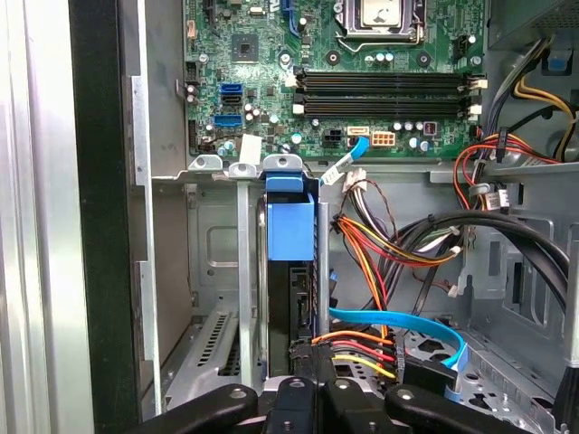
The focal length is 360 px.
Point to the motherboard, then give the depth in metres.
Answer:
(363,81), 0.293 metres

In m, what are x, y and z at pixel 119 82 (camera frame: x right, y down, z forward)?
(-0.068, -0.055, 0.142)

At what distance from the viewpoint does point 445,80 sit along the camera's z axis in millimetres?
294

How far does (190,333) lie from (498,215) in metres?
0.245

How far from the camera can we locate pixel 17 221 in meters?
0.318

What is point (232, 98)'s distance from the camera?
0.964 ft

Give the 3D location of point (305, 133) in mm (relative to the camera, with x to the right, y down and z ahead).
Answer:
(13, -74, 300)

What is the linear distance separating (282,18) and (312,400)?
0.289 m

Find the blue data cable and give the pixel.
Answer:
(397, 325)

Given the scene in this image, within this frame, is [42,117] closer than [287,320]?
No

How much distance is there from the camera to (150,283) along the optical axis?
155 millimetres

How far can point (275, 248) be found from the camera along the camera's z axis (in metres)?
0.166

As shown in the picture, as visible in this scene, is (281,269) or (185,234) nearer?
(281,269)

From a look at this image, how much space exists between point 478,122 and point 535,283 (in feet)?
0.457

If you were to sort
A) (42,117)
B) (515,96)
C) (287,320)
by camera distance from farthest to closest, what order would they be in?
(42,117) > (515,96) > (287,320)

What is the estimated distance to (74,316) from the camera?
32.7 cm

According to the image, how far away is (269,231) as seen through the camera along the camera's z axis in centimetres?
16.3

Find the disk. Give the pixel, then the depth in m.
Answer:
(291,270), 0.171 m

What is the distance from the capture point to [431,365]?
121mm

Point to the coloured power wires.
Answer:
(366, 348)

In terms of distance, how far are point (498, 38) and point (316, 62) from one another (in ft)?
0.501
